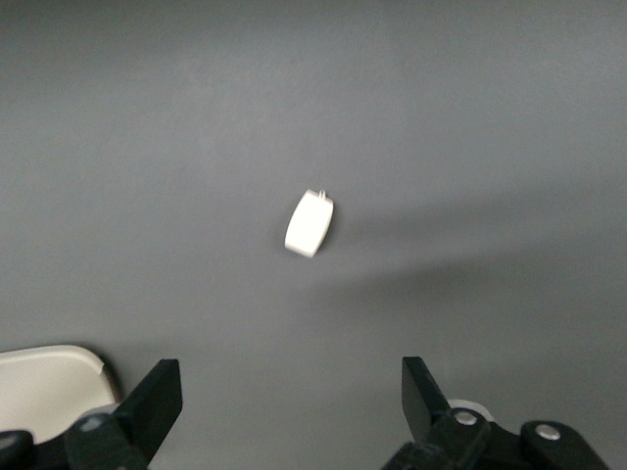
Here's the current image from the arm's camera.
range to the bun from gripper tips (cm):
24.9
